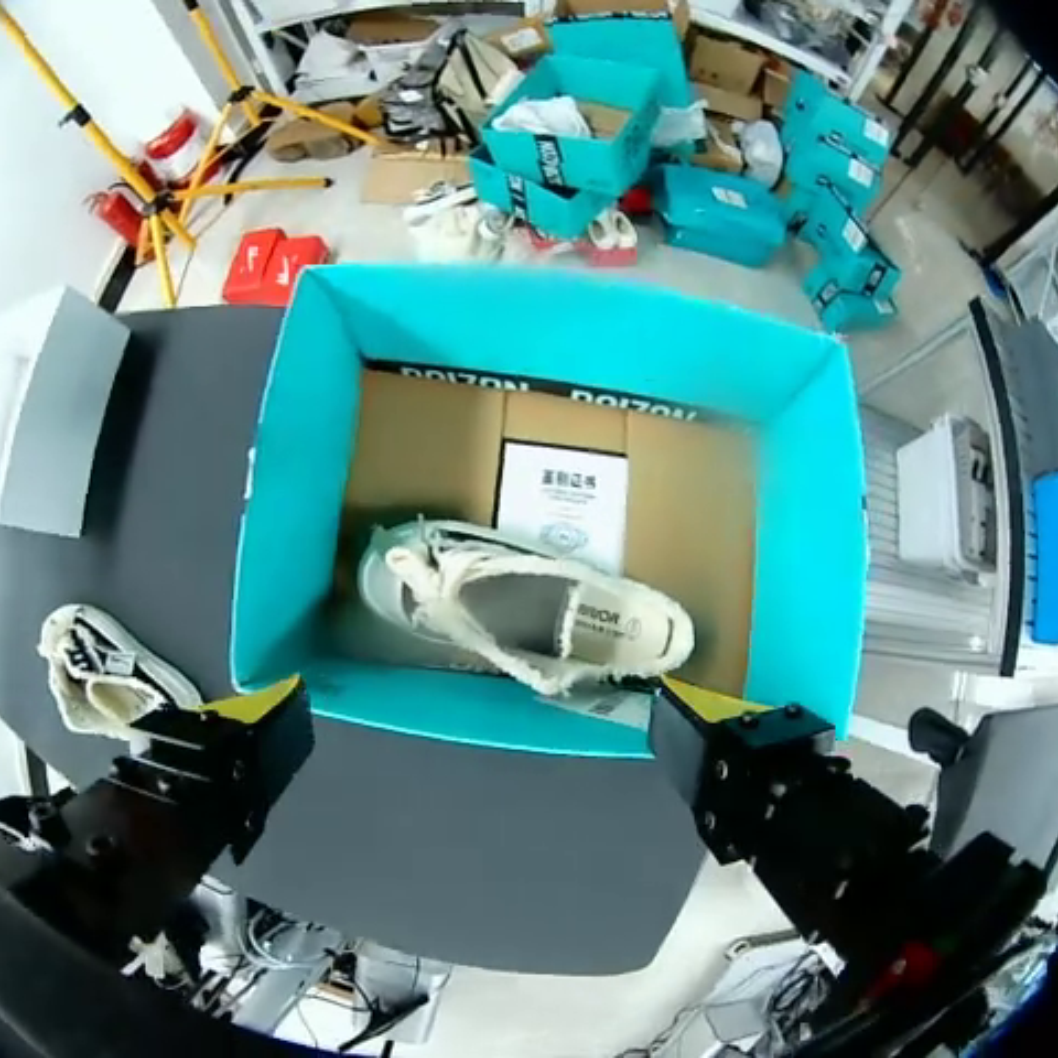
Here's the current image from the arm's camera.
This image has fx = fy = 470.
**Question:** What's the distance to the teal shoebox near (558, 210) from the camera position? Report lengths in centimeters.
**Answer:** Roughly 100.0 centimeters

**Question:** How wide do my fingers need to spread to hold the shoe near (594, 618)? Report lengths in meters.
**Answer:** Roughly 0.080 meters

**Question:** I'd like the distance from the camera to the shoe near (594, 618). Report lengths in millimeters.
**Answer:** Roughly 355 millimeters

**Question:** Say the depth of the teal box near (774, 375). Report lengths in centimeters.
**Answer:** Roughly 30.7 centimeters

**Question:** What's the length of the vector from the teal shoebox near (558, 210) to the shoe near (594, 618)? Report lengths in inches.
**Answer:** Roughly 43.7 inches

